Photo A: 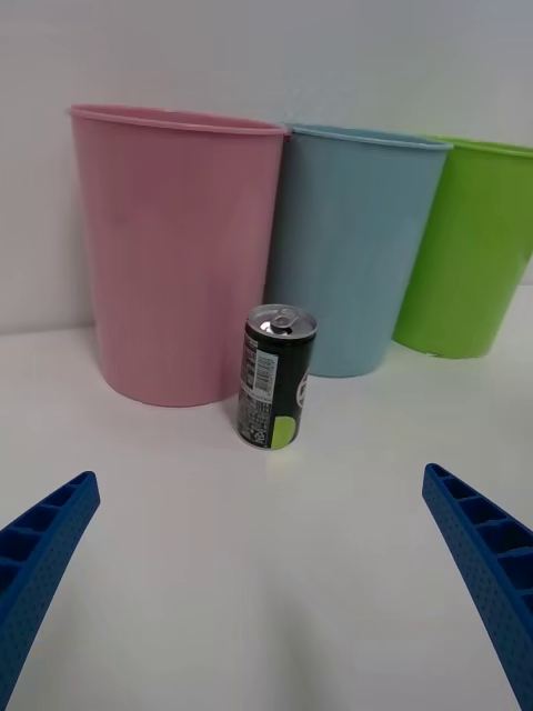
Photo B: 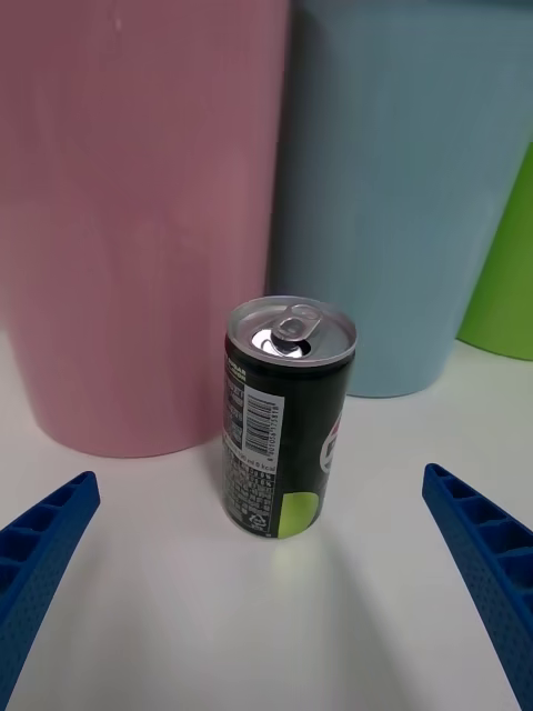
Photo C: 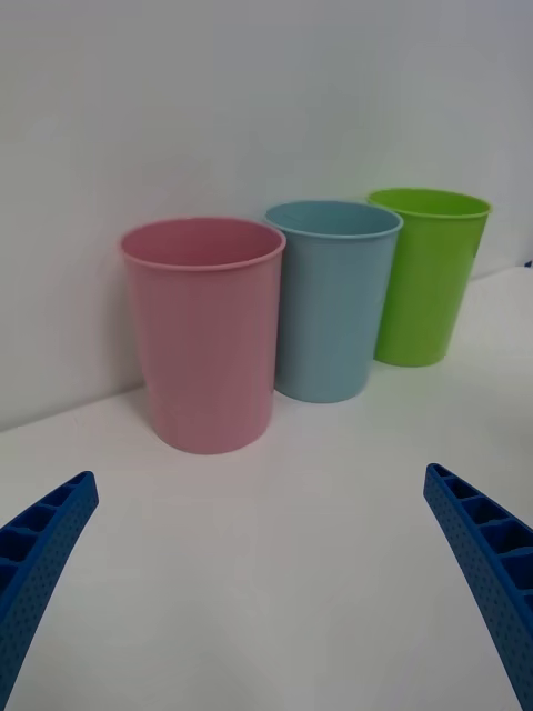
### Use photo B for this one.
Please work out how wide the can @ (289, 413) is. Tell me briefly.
About 4.9 cm.

